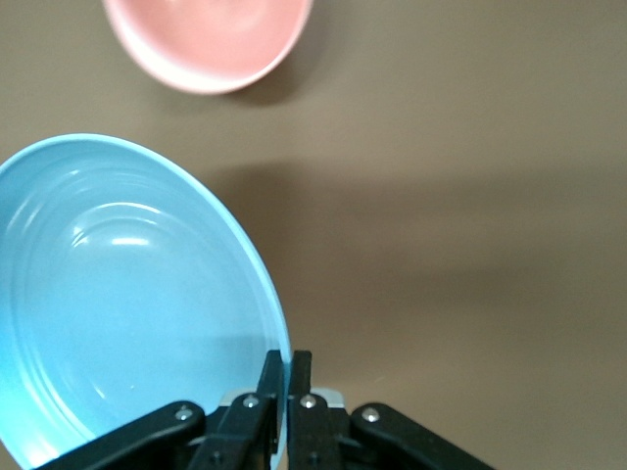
Estimate the camera's range to the spot at pixel (518, 265).
Answer: Around 31.6 cm.
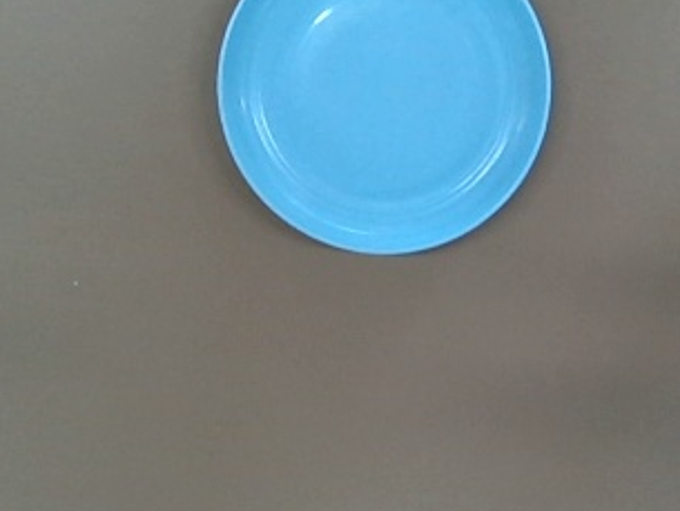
Estimate the camera's range to the spot at pixel (208, 503).
Answer: Around 60.7 cm.
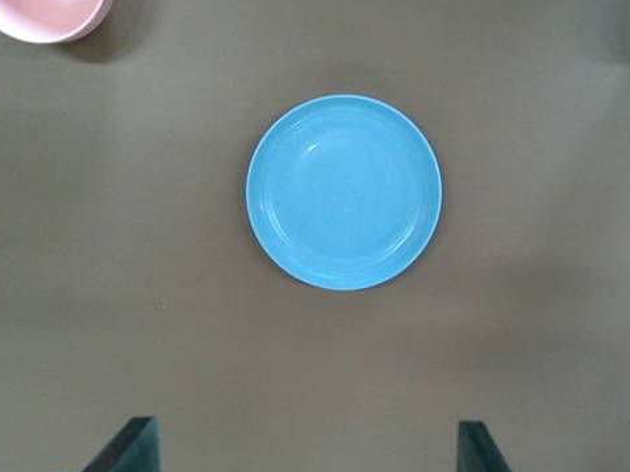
Estimate the camera's range to the spot at pixel (409, 397).
Answer: Around 57.4 cm.
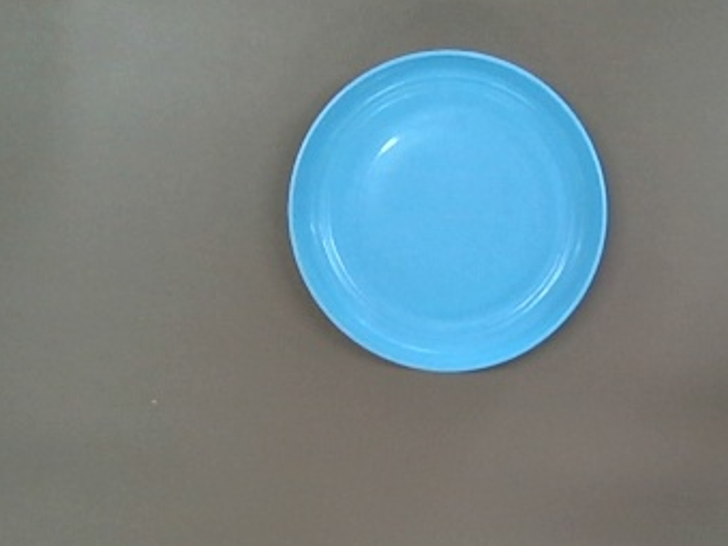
Estimate the camera's range to the spot at pixel (598, 131).
Answer: Around 52.7 cm.
